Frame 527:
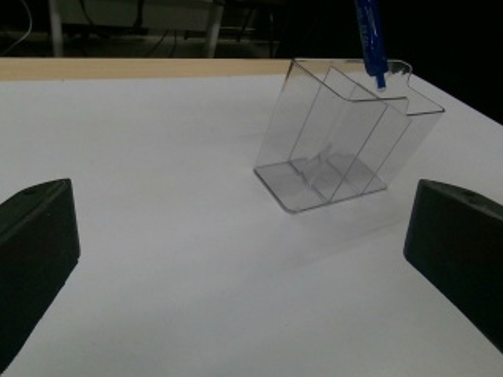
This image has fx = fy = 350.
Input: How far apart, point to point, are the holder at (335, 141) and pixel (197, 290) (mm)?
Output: 132mm.
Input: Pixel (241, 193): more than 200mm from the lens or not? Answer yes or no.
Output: Yes.
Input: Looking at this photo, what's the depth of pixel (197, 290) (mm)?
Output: 204mm.
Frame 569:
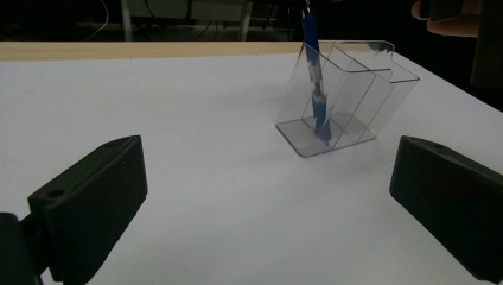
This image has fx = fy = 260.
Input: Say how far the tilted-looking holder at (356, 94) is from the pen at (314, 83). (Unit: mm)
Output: 38mm.
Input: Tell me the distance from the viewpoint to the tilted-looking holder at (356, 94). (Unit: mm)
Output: 231mm.
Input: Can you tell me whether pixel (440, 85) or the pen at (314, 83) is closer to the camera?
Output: The pen at (314, 83).
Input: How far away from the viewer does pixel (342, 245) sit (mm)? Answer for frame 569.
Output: 205mm.
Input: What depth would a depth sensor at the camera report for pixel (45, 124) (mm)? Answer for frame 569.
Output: 234mm.
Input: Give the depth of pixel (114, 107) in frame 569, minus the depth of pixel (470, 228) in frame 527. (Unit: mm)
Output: 188mm.
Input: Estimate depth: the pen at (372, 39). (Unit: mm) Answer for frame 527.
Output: 220mm.
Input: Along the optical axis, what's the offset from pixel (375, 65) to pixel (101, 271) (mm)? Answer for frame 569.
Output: -143mm.
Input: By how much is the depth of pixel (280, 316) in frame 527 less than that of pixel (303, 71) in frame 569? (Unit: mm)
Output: 38mm.
